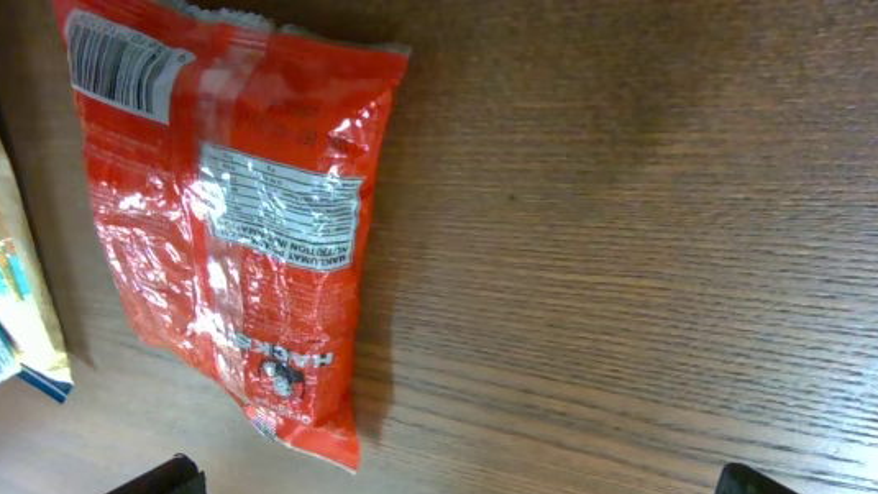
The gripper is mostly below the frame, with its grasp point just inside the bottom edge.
1. How far must you still advance to be level with the white nutrition label at column 284, row 205 (cm)?
6.8 cm
2. Is it a move to the right to line the TCP up with the red snack bag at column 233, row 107? True or false?
false
3. Along the approach direction, how far is the red snack bag past the fingertips (cm)?
7.0 cm
4. How far apart sideways are the gripper tips and the white nutrition label at column 284, row 205, and in what direction (cm)?
4.7 cm to the left
